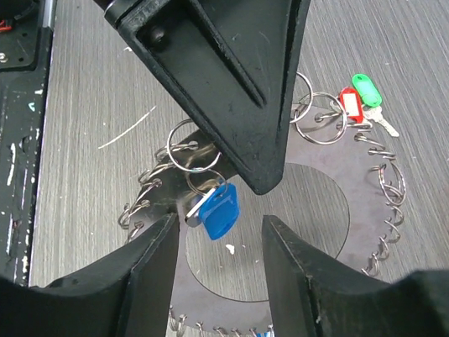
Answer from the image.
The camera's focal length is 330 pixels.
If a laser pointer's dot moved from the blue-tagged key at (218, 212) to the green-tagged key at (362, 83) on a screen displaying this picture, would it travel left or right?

right

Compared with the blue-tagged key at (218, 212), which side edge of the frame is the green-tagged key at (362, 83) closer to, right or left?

right

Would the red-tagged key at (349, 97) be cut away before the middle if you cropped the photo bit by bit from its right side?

yes

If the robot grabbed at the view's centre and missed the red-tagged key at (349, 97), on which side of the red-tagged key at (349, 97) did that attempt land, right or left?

left

